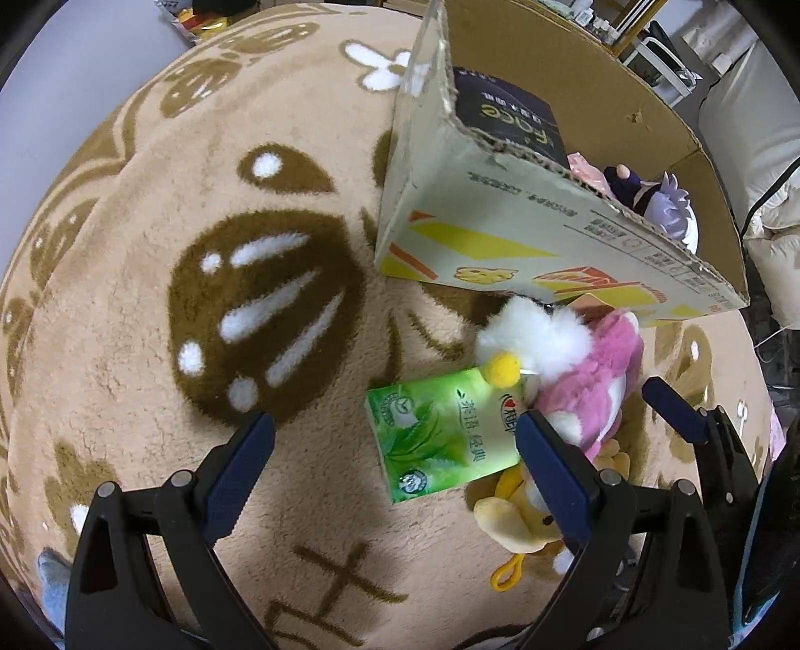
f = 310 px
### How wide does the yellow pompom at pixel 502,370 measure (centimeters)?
1.7 cm

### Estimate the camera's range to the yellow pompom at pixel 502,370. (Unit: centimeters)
12.5 cm

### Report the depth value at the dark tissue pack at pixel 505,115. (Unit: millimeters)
83 mm

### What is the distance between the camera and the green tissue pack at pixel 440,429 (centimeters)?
12.6 cm

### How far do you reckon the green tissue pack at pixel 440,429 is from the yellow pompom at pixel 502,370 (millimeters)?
37 mm

